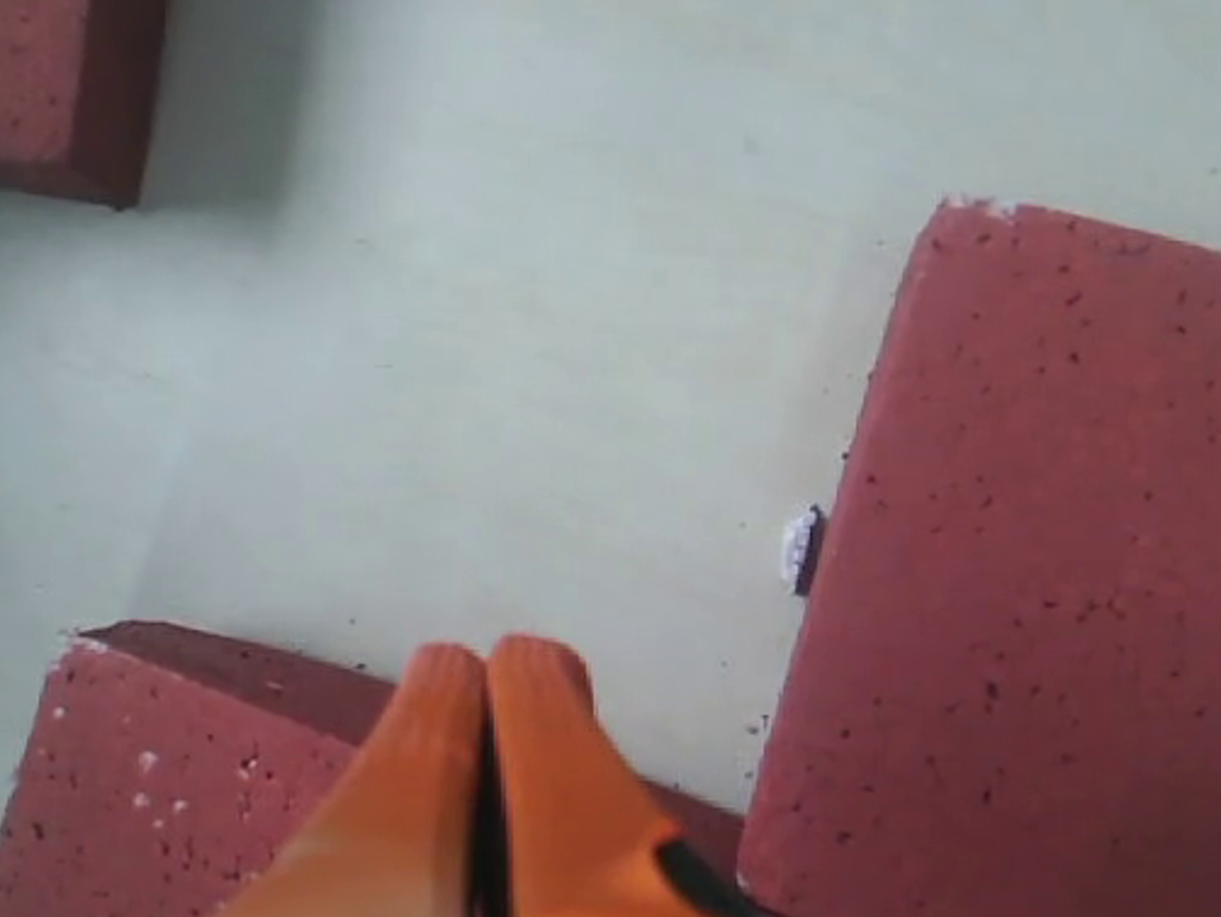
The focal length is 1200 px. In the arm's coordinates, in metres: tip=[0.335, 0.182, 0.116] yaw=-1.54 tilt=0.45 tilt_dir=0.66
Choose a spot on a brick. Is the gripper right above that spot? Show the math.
Brick: pixel (1022, 764)
Going straight down, the gripper lands at: (656, 568)
Offset right in the image ≈ 0.062 m
Offset up in the image ≈ -0.021 m
Image right, in the arm's axes = (cos(yaw), sin(yaw)) = (cos(-1.54), sin(-1.54)) = (0.031, -1.000)
Image up, in the arm's axes = (-sin(yaw), cos(yaw)) = (1.000, 0.031)
Move = offset right × image right + offset up × image up = 0.062 × (0.031, -1.000) + (-0.021) × (1.000, 0.031) = (-0.019, -0.063) m
New position = tip + move = (0.335, 0.182) + (-0.019, -0.063) = (0.316, 0.119) m
Distance to move = √((-0.019)² + (-0.063)²) = 0.066 m
Lined up (within 0.02 m)? 0.066 ≥ 0.02, so no
